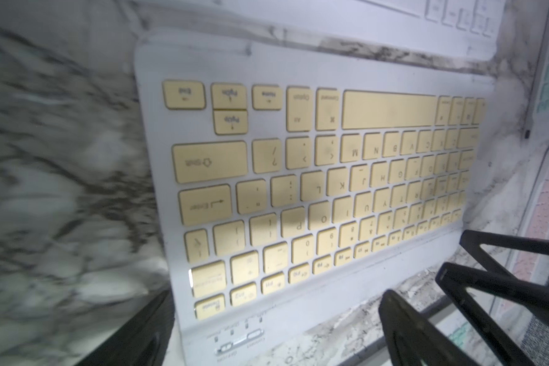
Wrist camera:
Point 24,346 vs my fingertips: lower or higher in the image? Point 24,346 is lower in the image.
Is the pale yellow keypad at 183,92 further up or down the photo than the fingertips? The pale yellow keypad at 183,92 is further up in the photo.
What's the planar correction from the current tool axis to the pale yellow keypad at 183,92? 1.3in to the left and 3.2in up in the gripper frame.
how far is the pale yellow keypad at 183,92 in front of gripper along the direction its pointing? I'd say 0.8in.
